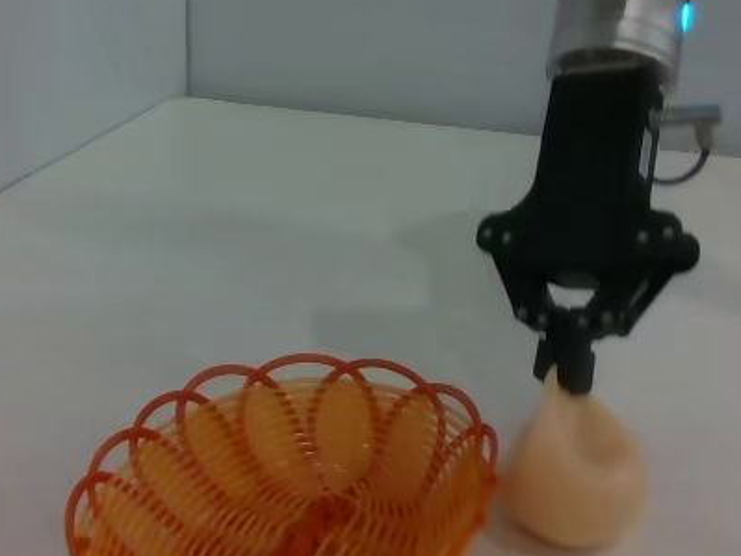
1. Find the depth of the basket at column 283, row 501. Answer in millimeters.
431
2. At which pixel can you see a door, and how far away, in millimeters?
not found
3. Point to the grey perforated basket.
not visible
